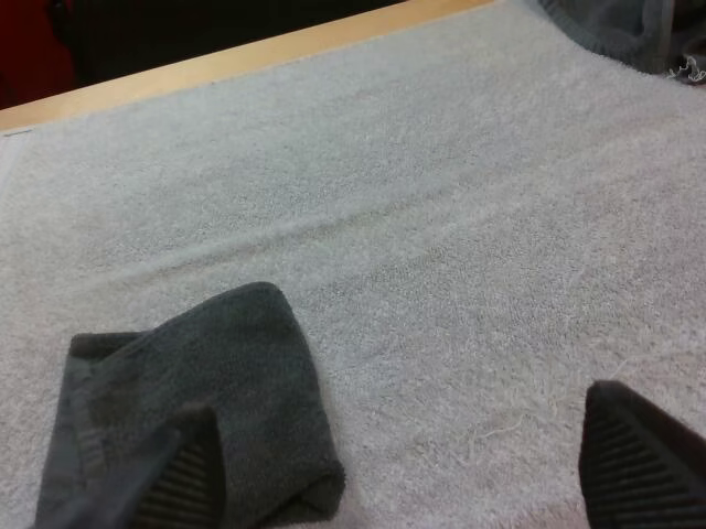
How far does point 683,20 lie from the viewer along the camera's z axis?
1.759 ft

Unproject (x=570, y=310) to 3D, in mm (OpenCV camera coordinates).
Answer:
(110, 18, 364)

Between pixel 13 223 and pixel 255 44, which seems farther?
pixel 255 44

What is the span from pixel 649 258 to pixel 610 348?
0.241 ft

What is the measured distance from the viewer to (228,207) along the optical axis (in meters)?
0.451

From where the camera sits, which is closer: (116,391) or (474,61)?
(116,391)

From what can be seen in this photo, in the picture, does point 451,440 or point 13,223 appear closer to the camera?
point 451,440

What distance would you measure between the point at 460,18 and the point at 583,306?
35.7 cm

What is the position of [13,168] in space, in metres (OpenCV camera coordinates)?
(-0.269, -0.083, 0.515)

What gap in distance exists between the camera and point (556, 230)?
40.9cm

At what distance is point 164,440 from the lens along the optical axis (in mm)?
89

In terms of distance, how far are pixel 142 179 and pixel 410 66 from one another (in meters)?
0.236

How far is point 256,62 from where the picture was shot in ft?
1.919

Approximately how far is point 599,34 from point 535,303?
0.304 m

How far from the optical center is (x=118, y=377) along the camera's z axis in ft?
1.127

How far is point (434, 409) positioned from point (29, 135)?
0.415 meters

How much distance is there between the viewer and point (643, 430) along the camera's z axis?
8.5 cm

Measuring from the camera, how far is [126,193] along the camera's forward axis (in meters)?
0.473

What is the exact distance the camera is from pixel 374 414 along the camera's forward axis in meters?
0.327

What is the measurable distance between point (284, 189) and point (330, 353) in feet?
0.489

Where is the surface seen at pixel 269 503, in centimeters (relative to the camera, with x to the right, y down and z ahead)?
(-4.2, 9.6, 28.7)

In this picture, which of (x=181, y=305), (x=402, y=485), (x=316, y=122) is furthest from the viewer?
(x=316, y=122)

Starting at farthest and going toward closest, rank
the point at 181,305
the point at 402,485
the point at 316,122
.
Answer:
the point at 316,122 → the point at 181,305 → the point at 402,485
